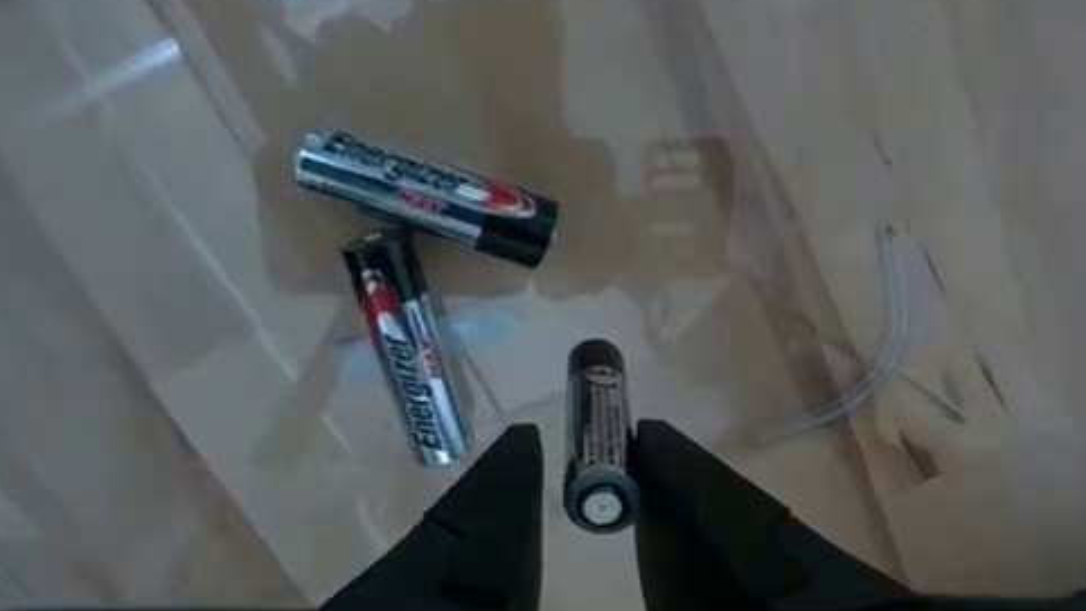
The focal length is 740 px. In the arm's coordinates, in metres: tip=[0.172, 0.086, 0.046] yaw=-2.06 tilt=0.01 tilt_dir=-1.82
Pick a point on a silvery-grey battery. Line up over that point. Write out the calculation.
Silvery-grey battery: pixel (602, 497)
Spot straight below the gripper: (551, 325)
Error right in the picture ≈ 0.001 m
Error up in the picture ≈ 0.004 m
Picture right, in the arm's axes = (cos(yaw), sin(yaw)) = (cos(-2.06), sin(-2.06)) = (-0.470, -0.883)
Picture up, in the arm's axes = (-sin(yaw), cos(yaw)) = (0.883, -0.470)
Move = error right × picture right + error up × picture up = 0.001 × (-0.470, -0.883) + 0.004 × (0.883, -0.470) = (0.003, -0.003) m
Target = tip + move = (0.172, 0.086) + (0.003, -0.003) = (0.175, 0.083) m
Distance to move = √(0.003² + (-0.003)²) = 0.004 m
Lined up to begin with (within 0.02 m)? 0.004 < 0.02, so yes
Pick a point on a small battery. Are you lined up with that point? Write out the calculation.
Small battery: pixel (422, 195)
Spot straight below the gripper: (551, 325)
Error right in the picture ≈ -0.025 m
Error up in the picture ≈ 0.031 m
Picture right, in the arm's axes = (cos(yaw), sin(yaw)) = (cos(-2.06), sin(-2.06)) = (-0.470, -0.883)
Picture up, in the arm's axes = (-sin(yaw), cos(yaw)) = (0.883, -0.470)
Move = error right × picture right + error up × picture up = -0.025 × (-0.470, -0.883) + 0.031 × (0.883, -0.470) = (0.039, 0.008) m
Target = tip + move = (0.172, 0.086) + (0.039, 0.008) = (0.211, 0.094) m
Distance to move = √(0.039² + 0.008²) = 0.040 m
Lined up (within 0.02 m)? 0.040 ≥ 0.02, so no
